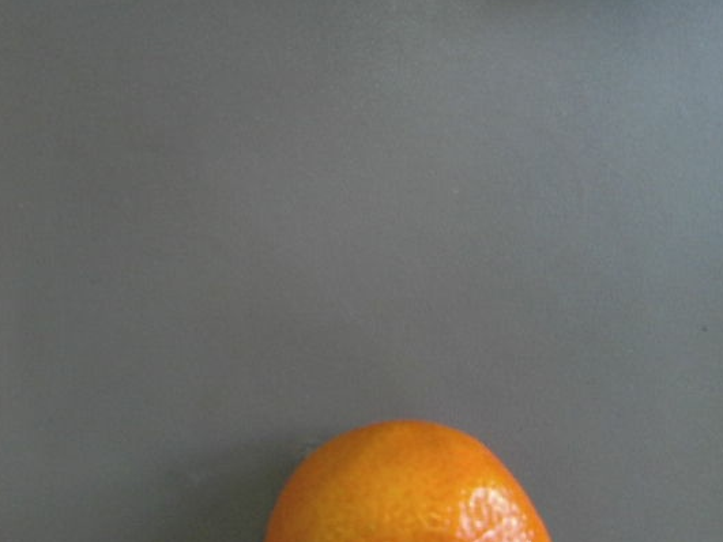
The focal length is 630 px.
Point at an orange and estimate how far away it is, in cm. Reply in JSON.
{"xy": [398, 489], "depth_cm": 14.5}
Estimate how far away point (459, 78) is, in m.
0.20
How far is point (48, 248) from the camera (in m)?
0.19
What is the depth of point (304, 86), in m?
0.20
